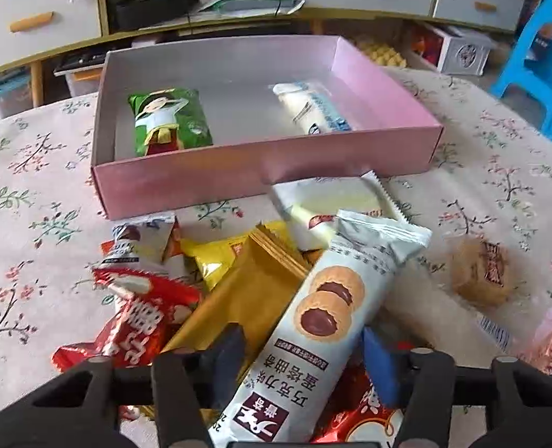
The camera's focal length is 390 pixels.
Operator: Which sits closer to the camera, the surface at x=227, y=278 or the surface at x=321, y=58, in this frame?
Robot: The surface at x=227, y=278.
Operator: Tell me the distance from the viewpoint to the surface at x=285, y=355.
Robot: 14.2 cm.
Operator: Judging by depth only, is the surface at x=86, y=64 nearer to the viewer than the surface at x=551, y=129?
Robot: Yes.
Operator: Give me the range from the camera to the surface at x=250, y=189.
Robot: 26.2 cm.
Operator: distance from camera to the surface at x=429, y=388?
Robot: 7.7 cm.
Operator: How far apart are the surface at x=429, y=388 and the surface at x=285, y=355 in real space, point to point?
Robot: 7.3 cm.
Operator: Straight-line distance, the surface at x=551, y=129 to the surface at x=250, y=189?
Robot: 124.6 cm.
